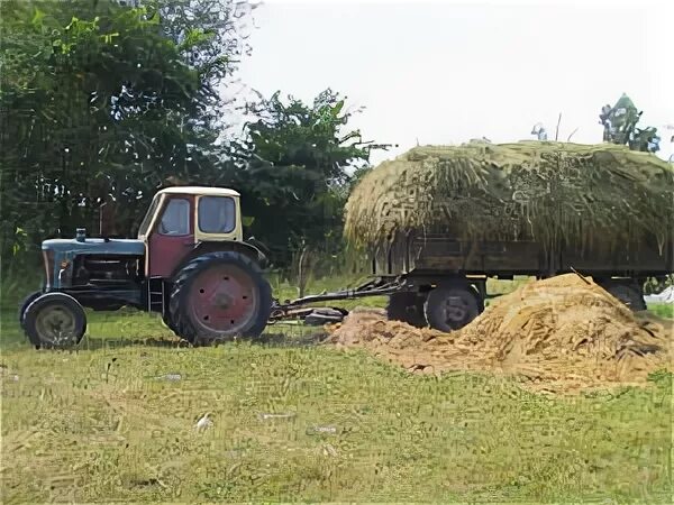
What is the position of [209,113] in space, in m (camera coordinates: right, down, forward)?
(-2.58, -2.80, 17.48)

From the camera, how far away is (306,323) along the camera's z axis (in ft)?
40.3

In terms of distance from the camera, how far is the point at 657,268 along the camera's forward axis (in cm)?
1220

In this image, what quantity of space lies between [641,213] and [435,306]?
125 inches

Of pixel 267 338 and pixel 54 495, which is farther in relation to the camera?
pixel 267 338

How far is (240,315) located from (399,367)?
270 cm

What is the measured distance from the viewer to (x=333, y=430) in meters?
5.69

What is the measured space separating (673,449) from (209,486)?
303 centimetres

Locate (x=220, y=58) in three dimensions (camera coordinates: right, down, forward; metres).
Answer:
(-2.43, -4.06, 18.11)

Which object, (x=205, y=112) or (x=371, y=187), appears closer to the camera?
(x=371, y=187)

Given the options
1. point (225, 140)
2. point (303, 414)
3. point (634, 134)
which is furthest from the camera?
point (225, 140)

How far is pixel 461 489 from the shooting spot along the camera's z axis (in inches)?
181

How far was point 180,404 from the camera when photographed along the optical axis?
21.2 feet

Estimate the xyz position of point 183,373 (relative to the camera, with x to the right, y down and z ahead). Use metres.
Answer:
(-1.39, 1.10, 7.85)

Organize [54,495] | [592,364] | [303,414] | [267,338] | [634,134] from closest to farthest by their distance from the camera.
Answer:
[54,495] < [303,414] < [592,364] < [267,338] < [634,134]

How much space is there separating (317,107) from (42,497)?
14.9m

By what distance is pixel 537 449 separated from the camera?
17.3 feet

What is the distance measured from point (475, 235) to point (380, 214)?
4.29 feet

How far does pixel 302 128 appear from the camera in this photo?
707 inches

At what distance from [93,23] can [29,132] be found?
2338mm

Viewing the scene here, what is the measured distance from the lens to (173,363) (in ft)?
27.6

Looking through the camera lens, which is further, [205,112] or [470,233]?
[205,112]

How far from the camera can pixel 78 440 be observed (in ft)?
17.7
